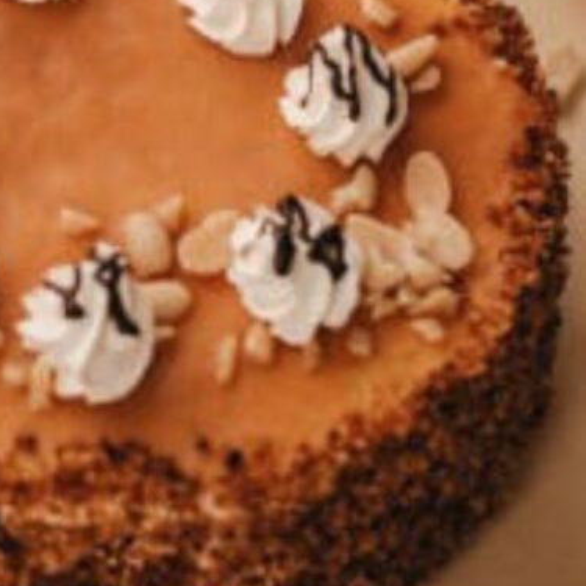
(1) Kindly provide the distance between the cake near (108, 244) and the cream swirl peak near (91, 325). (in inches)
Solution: 0.9
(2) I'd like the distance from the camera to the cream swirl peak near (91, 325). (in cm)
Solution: 74.8
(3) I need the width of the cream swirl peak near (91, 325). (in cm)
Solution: 2.4
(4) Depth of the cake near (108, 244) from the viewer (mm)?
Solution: 766
